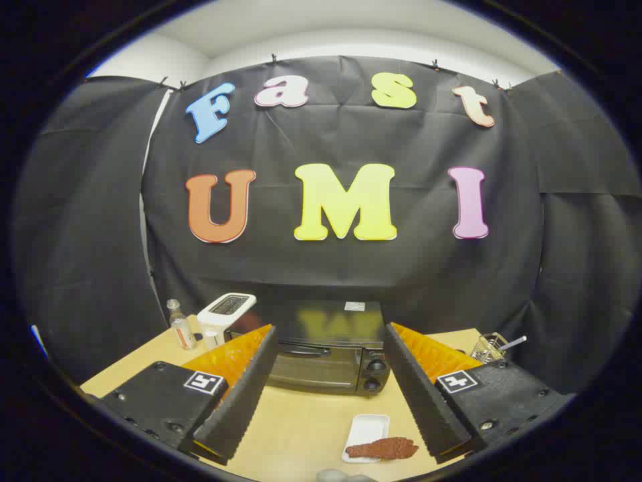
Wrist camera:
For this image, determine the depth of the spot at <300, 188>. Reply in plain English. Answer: It's 76 cm away.
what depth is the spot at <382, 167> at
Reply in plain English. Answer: Depth: 72 cm.
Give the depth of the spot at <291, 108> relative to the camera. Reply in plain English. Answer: About 75 cm from the camera.
